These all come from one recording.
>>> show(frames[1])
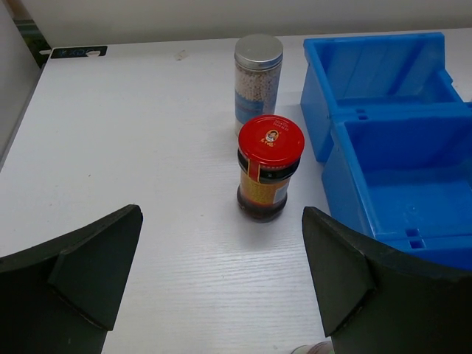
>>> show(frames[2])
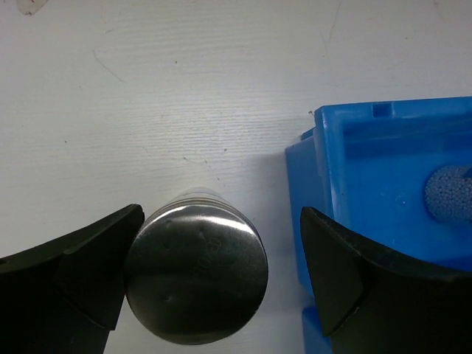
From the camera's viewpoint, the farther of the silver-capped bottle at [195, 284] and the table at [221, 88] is the table.
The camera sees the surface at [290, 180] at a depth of 0.262m.
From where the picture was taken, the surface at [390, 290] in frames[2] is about 0.065m away.
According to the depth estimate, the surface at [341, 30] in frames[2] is 0.281m from the camera.
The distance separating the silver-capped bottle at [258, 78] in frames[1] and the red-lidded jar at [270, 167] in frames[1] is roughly 0.133m.
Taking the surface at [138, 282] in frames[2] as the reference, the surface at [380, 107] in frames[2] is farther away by 0.055m.
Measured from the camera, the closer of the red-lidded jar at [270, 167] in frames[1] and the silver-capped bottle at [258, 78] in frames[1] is the red-lidded jar.
